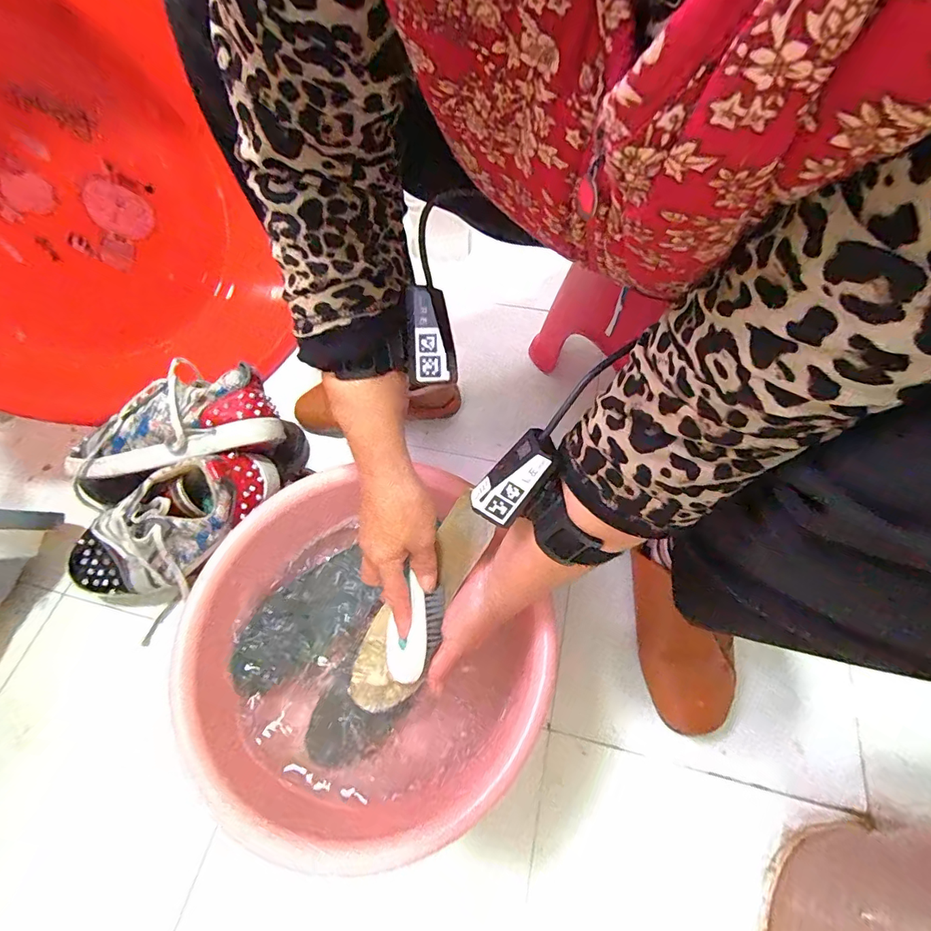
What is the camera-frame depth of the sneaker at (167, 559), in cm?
49.9
